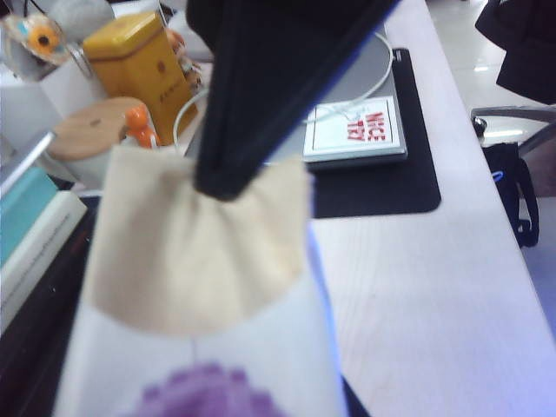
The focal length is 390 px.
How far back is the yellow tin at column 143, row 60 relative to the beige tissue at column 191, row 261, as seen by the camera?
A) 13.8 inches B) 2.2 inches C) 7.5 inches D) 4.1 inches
A) 13.8 inches
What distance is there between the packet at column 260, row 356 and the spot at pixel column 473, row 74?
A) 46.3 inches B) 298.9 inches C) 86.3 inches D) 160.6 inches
C) 86.3 inches
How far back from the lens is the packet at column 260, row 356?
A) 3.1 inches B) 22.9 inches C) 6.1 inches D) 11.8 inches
A) 3.1 inches
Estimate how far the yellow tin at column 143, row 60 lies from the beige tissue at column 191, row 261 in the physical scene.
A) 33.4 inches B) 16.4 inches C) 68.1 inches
B) 16.4 inches
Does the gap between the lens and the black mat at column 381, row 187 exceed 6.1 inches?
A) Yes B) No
A) Yes
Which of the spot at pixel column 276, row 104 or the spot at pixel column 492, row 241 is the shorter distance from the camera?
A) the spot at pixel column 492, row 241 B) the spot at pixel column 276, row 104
B) the spot at pixel column 276, row 104
